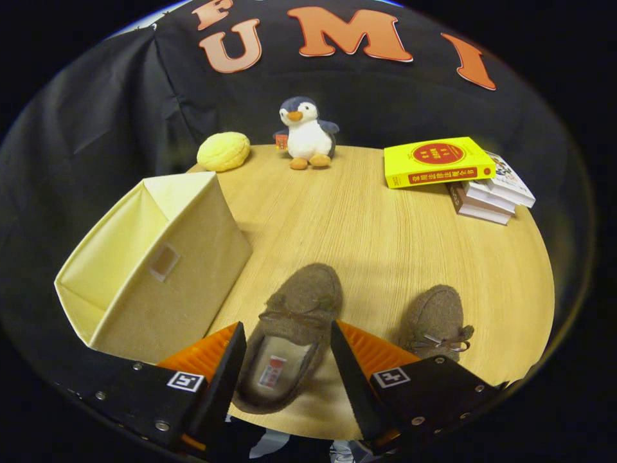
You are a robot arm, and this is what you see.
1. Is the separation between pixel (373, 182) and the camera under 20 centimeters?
no
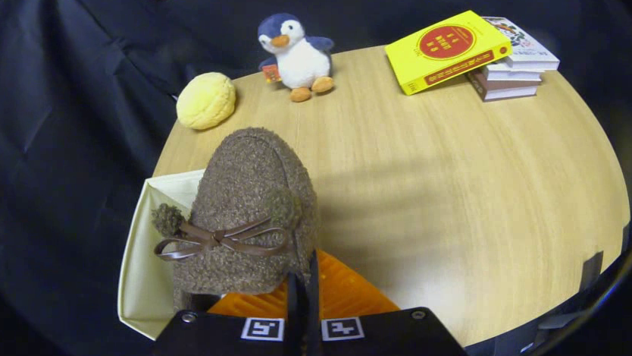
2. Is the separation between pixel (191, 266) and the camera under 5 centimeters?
no
